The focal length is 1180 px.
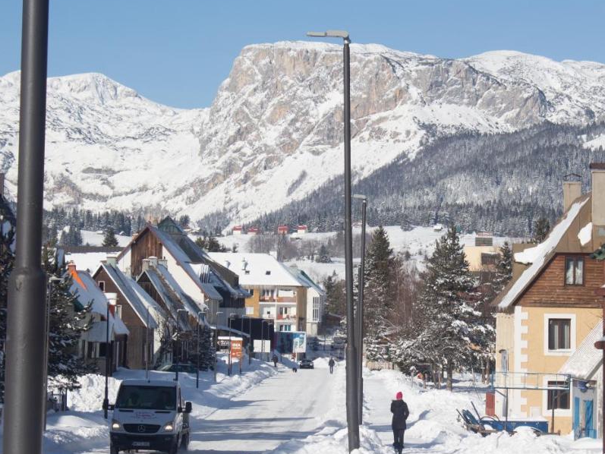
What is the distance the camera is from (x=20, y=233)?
7092mm

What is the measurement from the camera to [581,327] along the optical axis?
54.6m

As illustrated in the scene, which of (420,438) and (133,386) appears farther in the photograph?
(420,438)

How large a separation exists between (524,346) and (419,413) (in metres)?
6.21

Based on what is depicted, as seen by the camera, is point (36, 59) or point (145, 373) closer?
point (36, 59)

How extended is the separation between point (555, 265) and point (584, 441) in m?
17.5

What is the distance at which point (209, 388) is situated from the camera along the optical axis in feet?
234

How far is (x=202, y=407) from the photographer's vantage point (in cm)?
5764

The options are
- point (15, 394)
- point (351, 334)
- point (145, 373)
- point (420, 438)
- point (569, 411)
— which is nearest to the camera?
point (15, 394)

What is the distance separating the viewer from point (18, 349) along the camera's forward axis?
692 cm

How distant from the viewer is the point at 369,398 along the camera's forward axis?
66.6m

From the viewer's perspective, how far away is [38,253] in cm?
713

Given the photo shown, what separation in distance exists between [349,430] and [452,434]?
1548 cm

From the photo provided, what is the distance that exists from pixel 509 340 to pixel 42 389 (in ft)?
170

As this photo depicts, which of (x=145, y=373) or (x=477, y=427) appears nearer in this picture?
(x=477, y=427)

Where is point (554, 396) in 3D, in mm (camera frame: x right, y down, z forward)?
(11511, 7756, 53227)

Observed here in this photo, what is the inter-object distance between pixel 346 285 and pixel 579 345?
28.6 metres

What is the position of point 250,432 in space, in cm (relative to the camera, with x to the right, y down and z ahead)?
(-187, 747, 4290)

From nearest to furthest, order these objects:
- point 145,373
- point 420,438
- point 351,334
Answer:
point 351,334 < point 420,438 < point 145,373

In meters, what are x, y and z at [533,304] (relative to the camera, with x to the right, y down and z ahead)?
(10.87, 3.63, 54.95)

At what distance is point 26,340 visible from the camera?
22.8ft

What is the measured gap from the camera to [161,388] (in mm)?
32742

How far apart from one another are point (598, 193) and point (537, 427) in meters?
12.2
